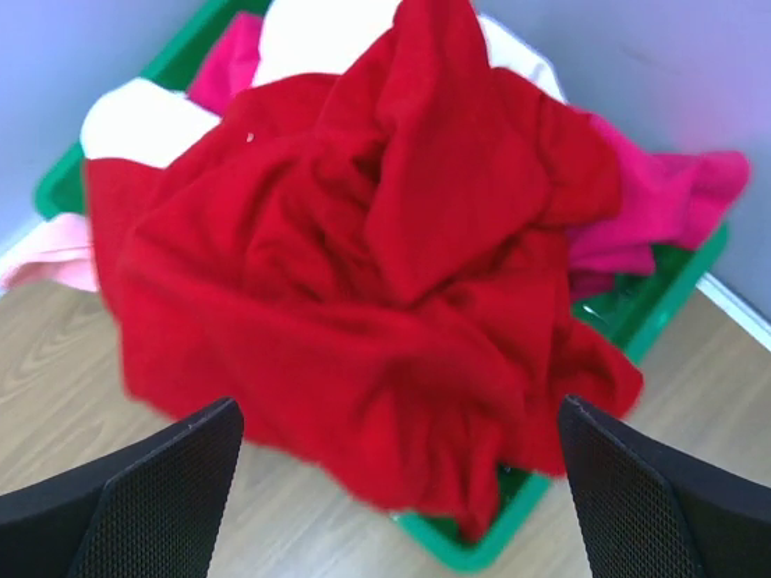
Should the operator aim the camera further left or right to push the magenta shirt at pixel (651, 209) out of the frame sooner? left
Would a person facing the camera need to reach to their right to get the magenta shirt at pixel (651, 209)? no
